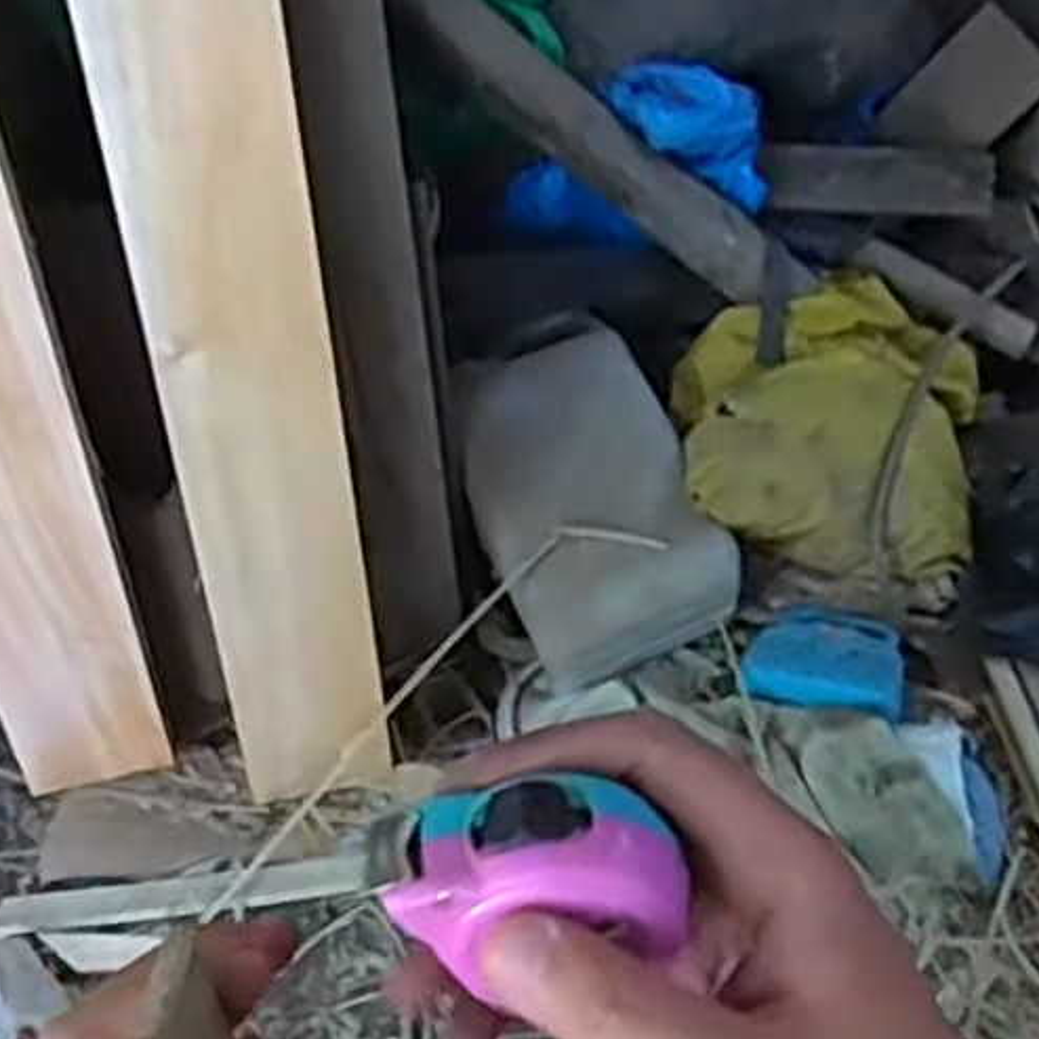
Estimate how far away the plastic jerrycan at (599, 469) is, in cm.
115.2
